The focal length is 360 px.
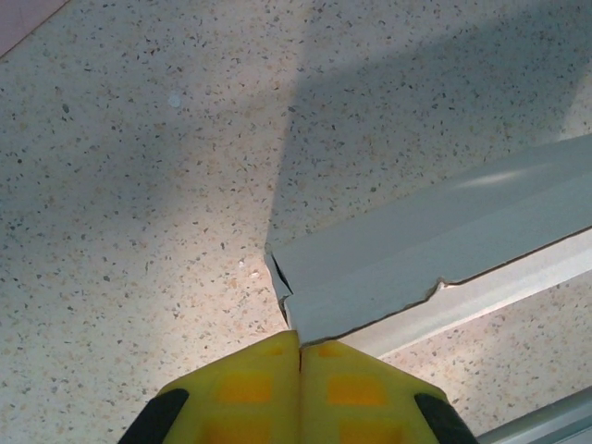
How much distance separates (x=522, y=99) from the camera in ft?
0.82

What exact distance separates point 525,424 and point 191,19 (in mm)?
355

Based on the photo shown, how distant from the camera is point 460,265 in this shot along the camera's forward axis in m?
0.10

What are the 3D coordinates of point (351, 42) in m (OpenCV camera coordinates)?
(0.036, -0.117, 0.234)

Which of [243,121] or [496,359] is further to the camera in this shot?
[496,359]

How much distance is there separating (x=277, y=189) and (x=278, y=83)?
6.7cm

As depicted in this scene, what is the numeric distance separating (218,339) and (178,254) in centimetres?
6.0

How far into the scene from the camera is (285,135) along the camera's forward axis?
23.0 centimetres

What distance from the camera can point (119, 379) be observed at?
0.22m

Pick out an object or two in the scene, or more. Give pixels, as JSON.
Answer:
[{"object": "box", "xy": [416, 250]}]

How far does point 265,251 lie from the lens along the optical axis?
0.23m

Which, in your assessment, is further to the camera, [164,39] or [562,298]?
[562,298]

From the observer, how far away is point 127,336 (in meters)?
0.22

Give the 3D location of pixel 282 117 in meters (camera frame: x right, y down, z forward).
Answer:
(-0.009, -0.067, 0.230)

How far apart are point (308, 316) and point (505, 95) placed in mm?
238

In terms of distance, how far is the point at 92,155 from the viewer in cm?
21.7

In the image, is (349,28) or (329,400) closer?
(329,400)

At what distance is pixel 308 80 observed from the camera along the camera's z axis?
231mm
